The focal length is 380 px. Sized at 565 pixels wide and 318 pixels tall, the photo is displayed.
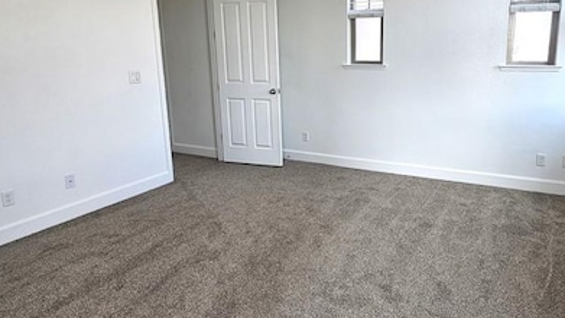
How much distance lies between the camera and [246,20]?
4.16m

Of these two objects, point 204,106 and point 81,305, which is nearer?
point 81,305

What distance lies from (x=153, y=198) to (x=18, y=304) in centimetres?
146

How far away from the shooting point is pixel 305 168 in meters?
4.34

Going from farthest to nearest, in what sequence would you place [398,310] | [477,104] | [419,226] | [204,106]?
[204,106] > [477,104] > [419,226] > [398,310]

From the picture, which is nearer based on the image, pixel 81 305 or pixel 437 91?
pixel 81 305

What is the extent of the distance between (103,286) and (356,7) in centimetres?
323

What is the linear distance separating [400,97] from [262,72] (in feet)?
5.15

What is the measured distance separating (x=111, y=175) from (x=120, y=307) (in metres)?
1.66

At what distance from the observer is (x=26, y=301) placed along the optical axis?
235cm

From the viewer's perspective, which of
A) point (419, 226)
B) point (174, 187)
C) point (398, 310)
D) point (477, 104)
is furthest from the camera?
point (174, 187)

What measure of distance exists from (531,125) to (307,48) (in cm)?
244

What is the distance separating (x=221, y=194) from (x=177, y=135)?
1.88 m

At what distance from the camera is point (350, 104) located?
410 centimetres

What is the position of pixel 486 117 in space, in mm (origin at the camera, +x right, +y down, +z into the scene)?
(1933, -387, 3305)

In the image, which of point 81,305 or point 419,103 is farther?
point 419,103

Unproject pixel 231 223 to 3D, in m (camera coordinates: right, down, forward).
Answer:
(-0.36, 0.48, 3.08)

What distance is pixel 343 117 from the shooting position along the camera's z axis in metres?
4.19

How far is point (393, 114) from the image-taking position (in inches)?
151

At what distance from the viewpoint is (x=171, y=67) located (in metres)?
5.02

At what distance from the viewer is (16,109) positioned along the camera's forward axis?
2936mm

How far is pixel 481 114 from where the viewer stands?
10.9 ft

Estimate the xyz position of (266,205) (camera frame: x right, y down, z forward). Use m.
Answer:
(-0.11, 0.39, 3.37)
